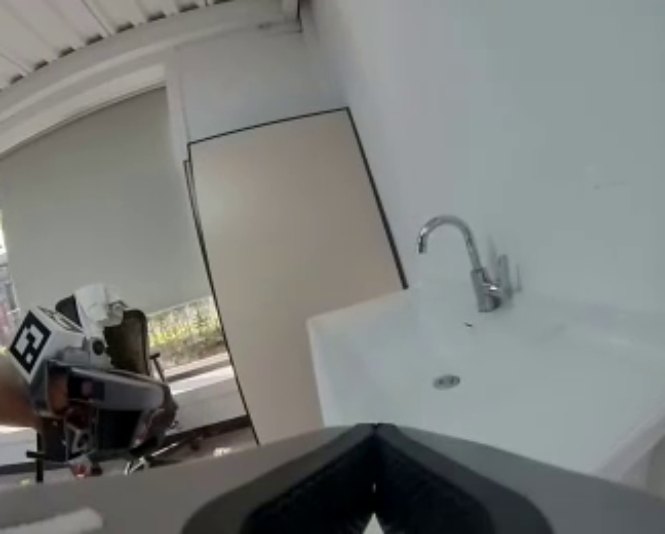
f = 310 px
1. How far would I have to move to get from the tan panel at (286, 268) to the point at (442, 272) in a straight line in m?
0.769 m
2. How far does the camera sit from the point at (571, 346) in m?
0.418 m
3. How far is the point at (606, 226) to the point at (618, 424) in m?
0.316 m
